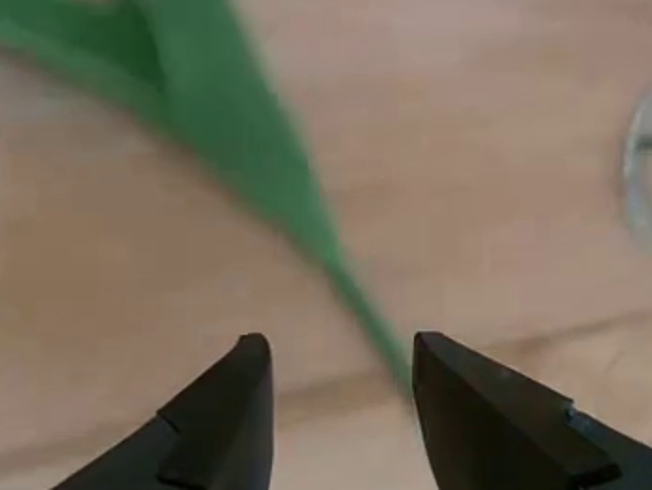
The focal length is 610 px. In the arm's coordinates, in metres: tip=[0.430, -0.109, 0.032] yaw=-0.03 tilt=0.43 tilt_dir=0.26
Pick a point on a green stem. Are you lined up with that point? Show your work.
Green stem: at (316, 243)
Going straight down, the gripper lands at: (259, 305)
Offset right in the image: about 0.015 m
Offset up in the image: about 0.013 m
Image right, in the arm's axes = (cos(yaw), sin(yaw)) = (cos(-0.03), sin(-0.03)) = (1.000, -0.030)
Image up, in the arm's axes = (-sin(yaw), cos(yaw)) = (0.030, 1.000)
Move = offset right * image right + offset up * image up = 0.015 * (1.000, -0.030) + 0.013 * (0.030, 1.000) = (0.015, 0.013) m
Goal = tip + move = (0.430, -0.109) + (0.015, 0.013) = (0.445, -0.096) m
Length of the move = sqrt(0.015^2 + 0.013^2) = 0.01985 m
Lined up (within 0.02 m)? 0.01985 < 0.02, so yes
